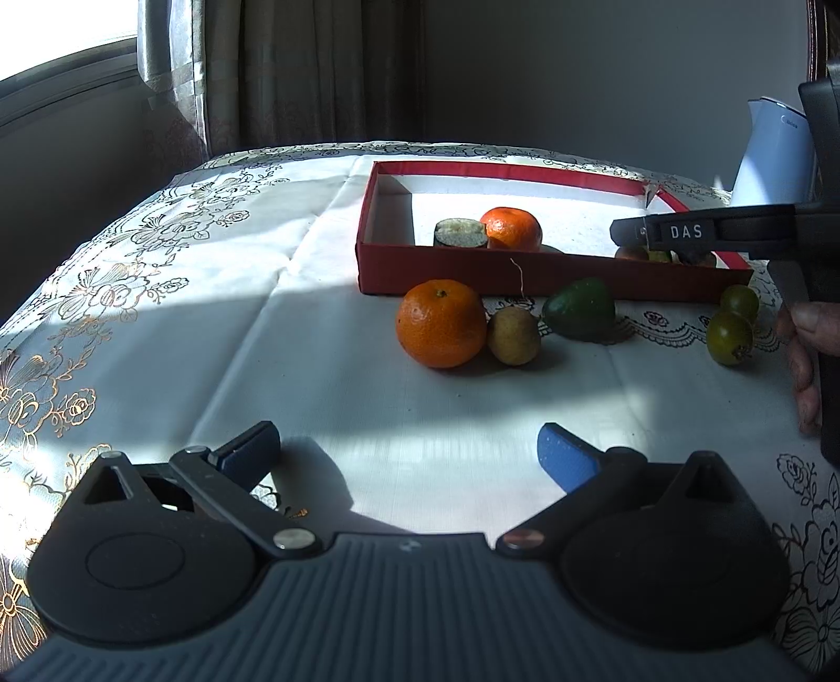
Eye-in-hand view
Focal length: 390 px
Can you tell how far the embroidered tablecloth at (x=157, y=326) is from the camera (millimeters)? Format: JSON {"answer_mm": 212}
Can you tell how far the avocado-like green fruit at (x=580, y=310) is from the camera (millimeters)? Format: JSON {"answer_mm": 197}
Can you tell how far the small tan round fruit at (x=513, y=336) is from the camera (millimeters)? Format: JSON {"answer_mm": 179}
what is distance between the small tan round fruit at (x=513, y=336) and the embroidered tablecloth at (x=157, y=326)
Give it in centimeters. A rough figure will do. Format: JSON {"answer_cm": 21}
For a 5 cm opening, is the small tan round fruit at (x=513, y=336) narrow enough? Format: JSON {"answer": true}
